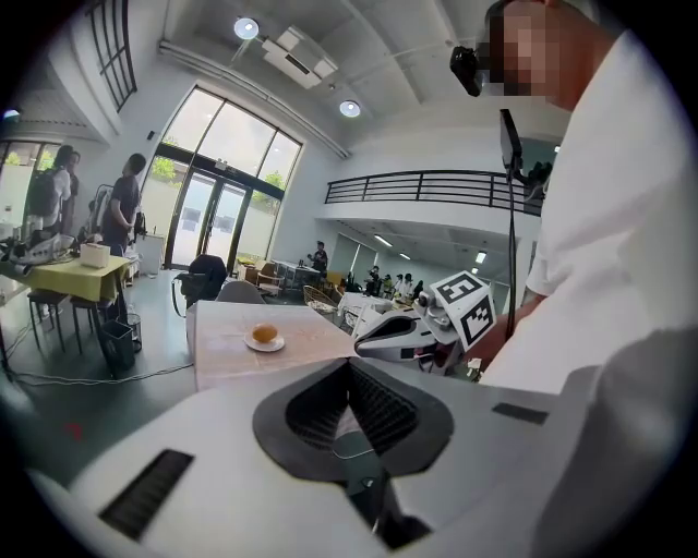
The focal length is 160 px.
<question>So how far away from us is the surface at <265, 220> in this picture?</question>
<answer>It's 4.29 metres away.</answer>
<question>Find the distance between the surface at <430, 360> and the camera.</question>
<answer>About 0.20 metres from the camera.</answer>
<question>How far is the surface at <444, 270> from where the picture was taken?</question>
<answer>The camera is 5.45 metres from the surface at <444, 270>.</answer>
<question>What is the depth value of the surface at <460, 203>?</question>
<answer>Its depth is about 2.66 metres.</answer>
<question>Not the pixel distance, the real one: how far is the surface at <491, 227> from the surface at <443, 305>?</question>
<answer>Estimated: 3.30 metres.</answer>
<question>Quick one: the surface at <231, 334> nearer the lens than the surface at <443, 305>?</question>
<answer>no</answer>
